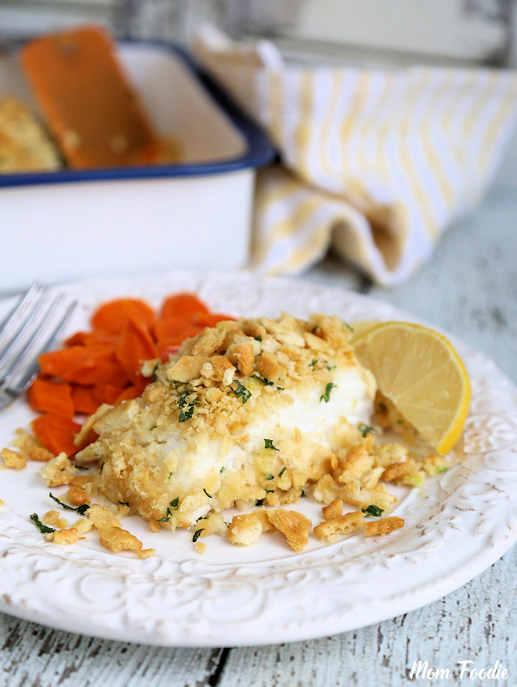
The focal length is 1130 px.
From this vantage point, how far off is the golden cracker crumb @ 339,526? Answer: It's roughly 40.9 cm from the lens.
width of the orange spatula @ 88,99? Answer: It's about 5.9 cm across.
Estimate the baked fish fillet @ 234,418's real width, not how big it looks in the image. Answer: I'd put it at 7.0 cm.
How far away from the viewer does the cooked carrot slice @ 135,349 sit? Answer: Its depth is about 47.8 cm.
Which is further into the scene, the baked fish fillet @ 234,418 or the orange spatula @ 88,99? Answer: The orange spatula sits farther back.
